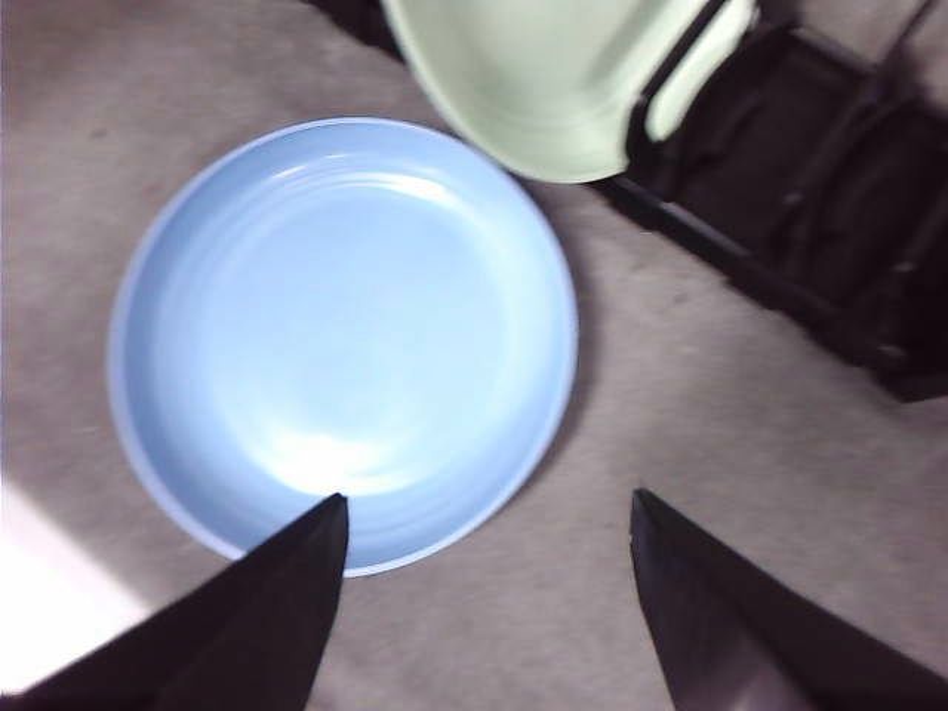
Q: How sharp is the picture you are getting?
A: Somewhat blurry, with bright glare spots
Q: Measure the sideways offset of the blue plate at (342, 341) from the jaws. Answer in inches.
A: 3 inches left
Q: Move the end effector until it points at the green plate at (548, 76) — how far in each direction, sideways and vertical, in inches?
A: 1 inch right; 3 inches up
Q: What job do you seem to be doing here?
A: Probably moving plates to or from a rack
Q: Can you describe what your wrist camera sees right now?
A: A round, empty light blue plate lies on a mottled grey-brown surface, with one of the gripper's dark fingers overlapping its lower edge. At the top, a pale green plate sits in a black rack that extends to the right. A bright white area fills the lower left corner.
